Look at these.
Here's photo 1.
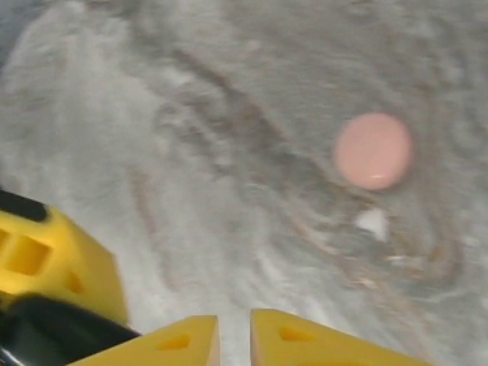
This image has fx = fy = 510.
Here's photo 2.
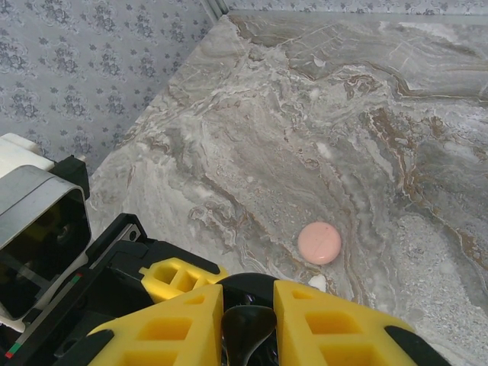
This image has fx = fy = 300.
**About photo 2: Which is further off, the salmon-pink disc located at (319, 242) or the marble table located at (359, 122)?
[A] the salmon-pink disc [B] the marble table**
[B]

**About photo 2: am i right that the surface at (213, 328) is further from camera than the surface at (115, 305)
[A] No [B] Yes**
[A]

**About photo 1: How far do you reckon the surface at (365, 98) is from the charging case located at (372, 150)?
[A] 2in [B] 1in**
[A]

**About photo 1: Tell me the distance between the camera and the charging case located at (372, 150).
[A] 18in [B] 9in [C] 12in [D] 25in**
[C]

